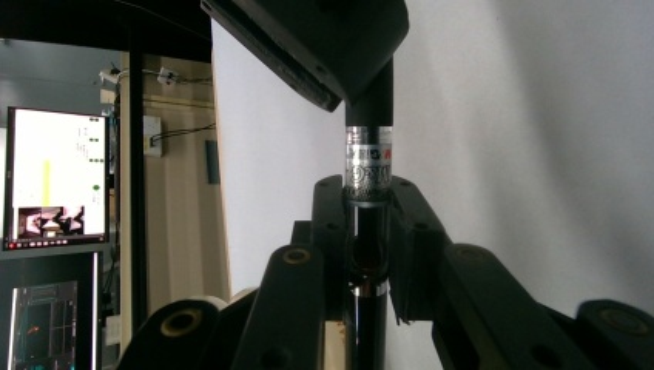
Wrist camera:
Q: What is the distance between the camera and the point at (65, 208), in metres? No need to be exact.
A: That's 1.45 metres.
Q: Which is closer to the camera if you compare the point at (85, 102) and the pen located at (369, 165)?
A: Should be the pen located at (369, 165).
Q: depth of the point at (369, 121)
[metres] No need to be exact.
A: Roughly 0.07 metres.
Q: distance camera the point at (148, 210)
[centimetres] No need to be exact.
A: Approximately 137 centimetres.
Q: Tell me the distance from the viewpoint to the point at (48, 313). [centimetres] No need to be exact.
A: Roughly 141 centimetres.
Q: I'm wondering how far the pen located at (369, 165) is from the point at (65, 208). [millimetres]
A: It comes to 1802 millimetres.
